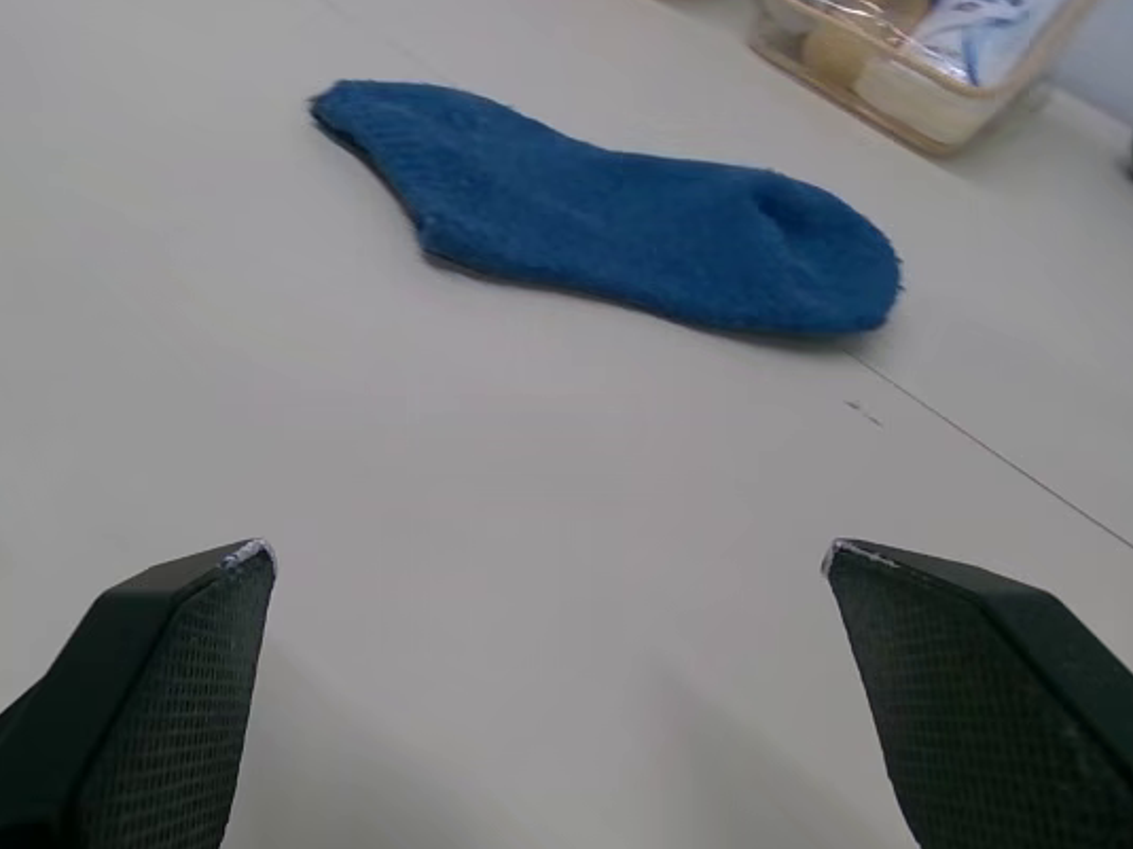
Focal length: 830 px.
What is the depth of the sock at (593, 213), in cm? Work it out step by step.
Real span: about 16.5 cm
Opposite edges: (352, 151), (897, 292)
Span in the image = sqrt((897 - 352)^2 + (292 - 151)^2) = 563 px
Distance = focal length * real span / span in the image = 830 * 16.5 / 563 = 24.3 cm
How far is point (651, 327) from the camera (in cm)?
22.2
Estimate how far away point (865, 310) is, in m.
0.239
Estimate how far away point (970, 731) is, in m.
0.073
